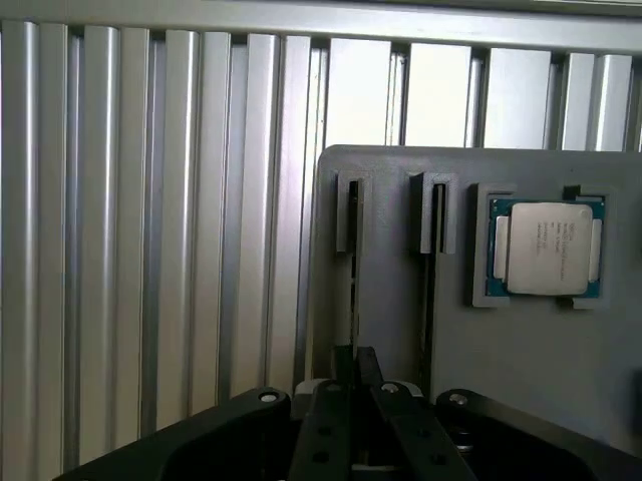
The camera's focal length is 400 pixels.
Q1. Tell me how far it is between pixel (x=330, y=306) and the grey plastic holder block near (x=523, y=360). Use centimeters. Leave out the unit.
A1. 9.9

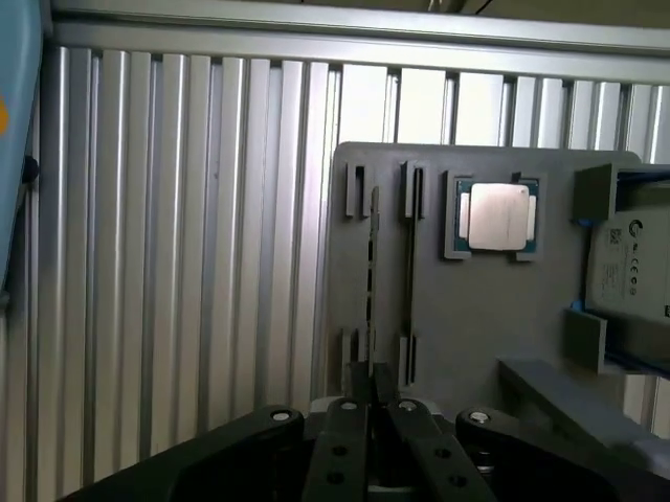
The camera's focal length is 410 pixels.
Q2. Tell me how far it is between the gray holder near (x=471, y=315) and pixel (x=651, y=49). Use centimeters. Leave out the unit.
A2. 21.7

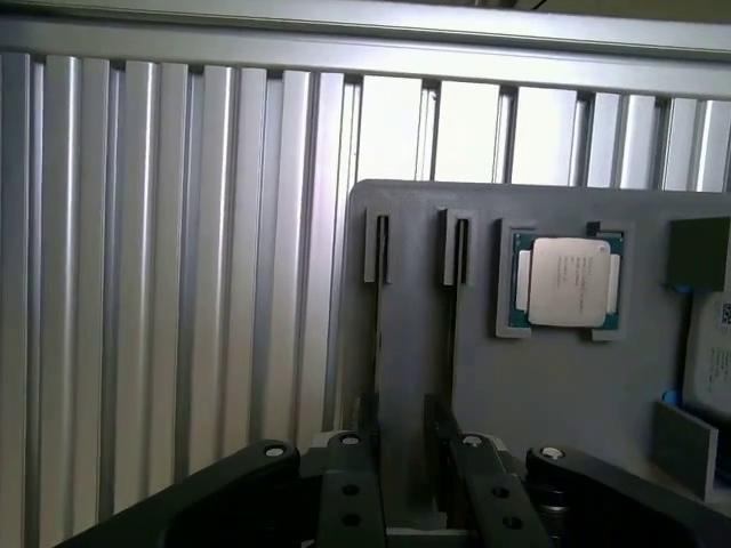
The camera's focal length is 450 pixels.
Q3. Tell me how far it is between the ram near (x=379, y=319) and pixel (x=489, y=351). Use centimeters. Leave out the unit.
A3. 6.1

